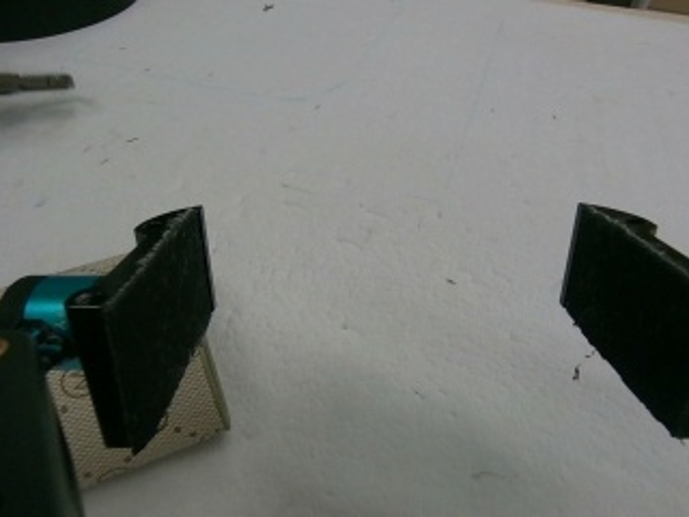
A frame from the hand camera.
The surface at (427, 446) is how far from the camera in cm? Roughly is fine.
12

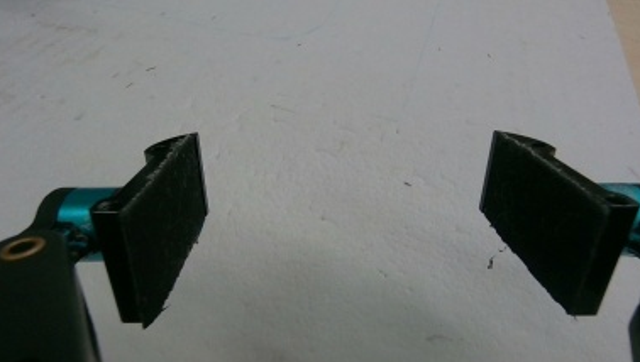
The surface at (422, 102) is how far from the camera in cm? Roughly is fine.
20

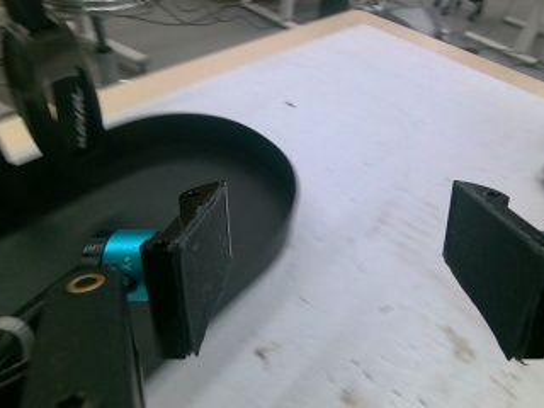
The surface at (17, 38) is how far from the camera in cm? Roughly is fine.
19

